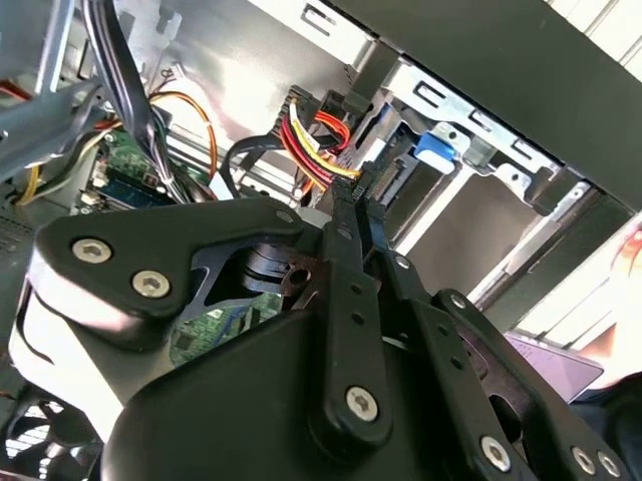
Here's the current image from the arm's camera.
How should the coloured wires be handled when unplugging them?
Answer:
Grip the connector, don't pull the wires.
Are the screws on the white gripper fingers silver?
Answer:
The screws are silver, but the fingers are black.
Depth to point (471, 154), please. Give it in mm.
Answer:
175
For the log: distance between point (204, 206) and point (471, 154) in mm?
Answer:
126
Which one is more distant from the lens: the small black plug at (367, 181) or point (378, 367)?
Answer:
small black plug at (367, 181)
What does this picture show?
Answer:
A black robot gripper is reaching into an open computer case with bundles of cables, green circuit boards and metal drive bays.
